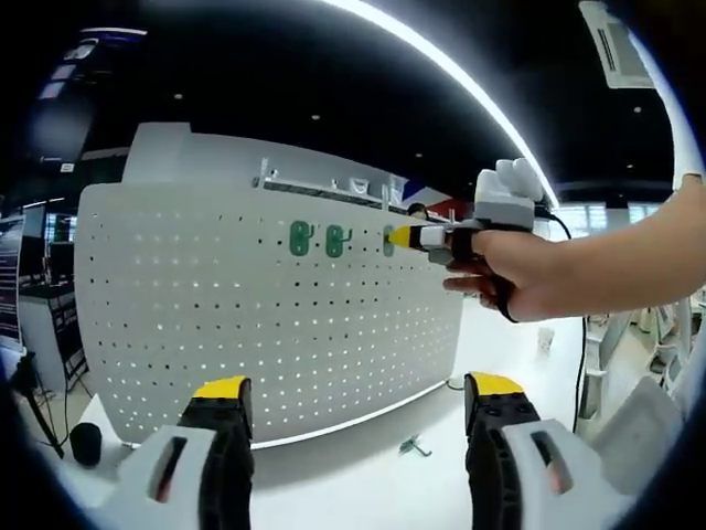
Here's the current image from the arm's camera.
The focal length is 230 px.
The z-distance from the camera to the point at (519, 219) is eighteen centimetres.
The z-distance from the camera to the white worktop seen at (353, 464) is twenty-five centimetres.
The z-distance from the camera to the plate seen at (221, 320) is twenty-four centimetres.
